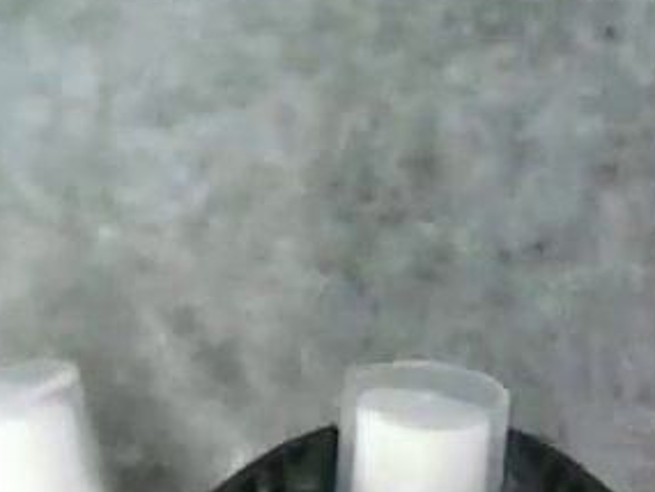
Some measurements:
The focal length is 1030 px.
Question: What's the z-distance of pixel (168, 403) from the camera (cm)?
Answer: It's 13.6 centimetres away.

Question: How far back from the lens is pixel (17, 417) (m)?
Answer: Pixel (17, 417) sits about 0.127 metres away.

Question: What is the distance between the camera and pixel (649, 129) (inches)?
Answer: 4.7 inches, roughly.

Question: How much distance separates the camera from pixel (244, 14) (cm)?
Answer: I'd say 12.2 centimetres.

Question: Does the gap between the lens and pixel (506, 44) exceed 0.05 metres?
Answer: yes

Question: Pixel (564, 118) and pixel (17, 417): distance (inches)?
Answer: Looks like 2.9 inches.

